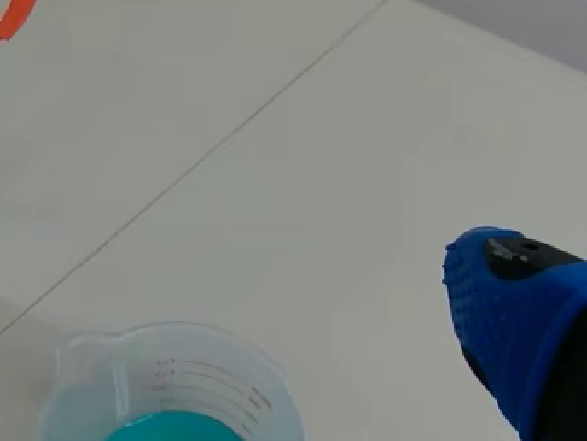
Question: distance between the point at (434,223) and the point at (156,217), in cm? A rough figure will do.
Answer: 17 centimetres

Question: Is the point at (340,405) or the point at (60,45) the nearer one?
Answer: The point at (340,405)

Question: Tell me the distance from the camera to the point at (156,217). In cm, please. A rough figure will do.
Answer: 39 centimetres

Question: How much farther into the scene does the point at (231,45) lie than the point at (145,163), in cm? A rough figure will do.
Answer: 9 centimetres

Question: What distance is the point at (29,117) from the camera at, in cm? A rough figure will do.
Answer: 43 centimetres

Question: Depth estimate for the point at (434,223), please. In cm, please. A rough figure will do.
Answer: 42 centimetres

